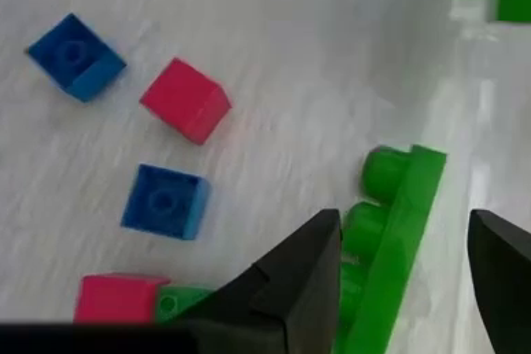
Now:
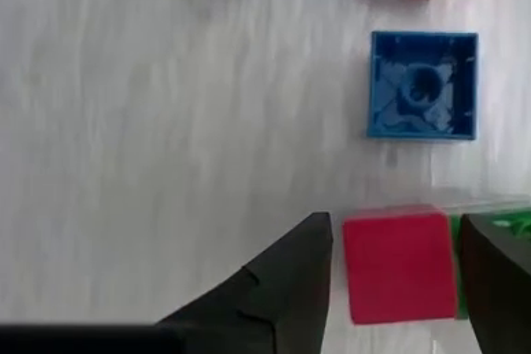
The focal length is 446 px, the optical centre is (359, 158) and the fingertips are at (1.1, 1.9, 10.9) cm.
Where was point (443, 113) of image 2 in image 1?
[171, 220]
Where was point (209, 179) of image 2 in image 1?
[27, 235]
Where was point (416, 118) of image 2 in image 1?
[153, 220]
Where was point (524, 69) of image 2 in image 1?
[246, 201]
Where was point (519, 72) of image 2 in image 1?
[243, 199]
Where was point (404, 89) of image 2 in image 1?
[149, 202]
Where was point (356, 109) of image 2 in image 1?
[124, 206]
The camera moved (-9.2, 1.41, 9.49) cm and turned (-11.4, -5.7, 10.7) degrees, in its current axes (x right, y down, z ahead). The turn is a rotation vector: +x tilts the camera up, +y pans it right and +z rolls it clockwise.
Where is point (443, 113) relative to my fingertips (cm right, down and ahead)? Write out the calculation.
In image 1: (171, 220)
Lens distortion: small
Corrected for the turn = (171, 220) rotated by (11.4, 5.7, -10.7) degrees = (229, 159)
Parallax in x = 229 - 443 = -214 px
Pixels from centre = 229 - 359 = -130 px
Depth = (focal length * move right - pixels from centre * move ahead) / parallax = (446 * (-9.2) - (-130) * 9.49) / (-214) = (-4103.2 - (-1233.7)) / (-214) = -2869.5 / (-214) = 13.4 cm
Right of the camera = (x - centre x) * depth / focal length = (443 - 359) * 13.4 / 446 = 2.5 cm
Down from the camera = (y - centre y) * depth / focal length = (113 - 158) * 13.4 / 446 = -1.4 cm
From the fingertips = (right, down, depth) - fingertips = (2.5, -1.4, 13.4) - (1.1, 1.9, 10.9) = (1.4, -3.3, 2.5) cm
Is that point where the fingertips would close? no
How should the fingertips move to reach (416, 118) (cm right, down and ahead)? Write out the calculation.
In image 1: (153, 220)
Lens distortion: small
Corrected for the turn = (153, 220) rotated by (11.4, 5.7, -10.7) degrees = (213, 162)
Parallax in x = 213 - 416 = -203 px
Pixels from centre = 213 - 359 = -146 px
Depth = (focal length * move right - pixels from centre * move ahead) / parallax = (446 * (-9.2) - (-146) * 9.49) / (-203) = (-4103.2 - (-1385.54)) / (-203) = -2717.66 / (-203) = 13.4 cm
Right of the camera = (x - centre x) * depth / focal length = (416 - 359) * 13.4 / 446 = 1.7 cm
Down from the camera = (y - centre y) * depth / focal length = (118 - 158) * 13.4 / 446 = -1.2 cm
From the fingertips = (right, down, depth) - fingertips = (1.7, -1.2, 13.4) - (1.1, 1.9, 10.9) = (0.6, -3.1, 2.5) cm
Is that point where the fingertips would close? no
